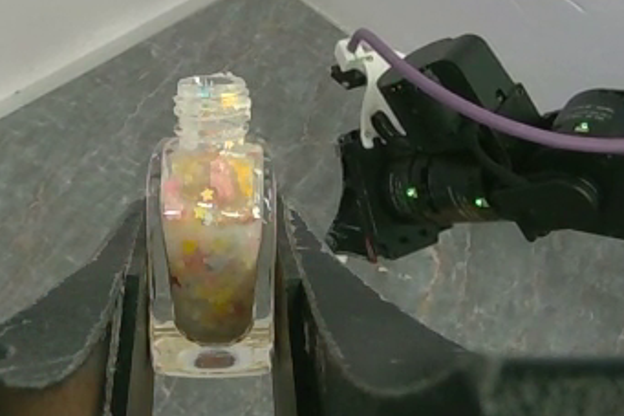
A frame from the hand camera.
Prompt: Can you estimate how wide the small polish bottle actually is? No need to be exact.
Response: 0.02 metres

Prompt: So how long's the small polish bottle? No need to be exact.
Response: 0.05 metres

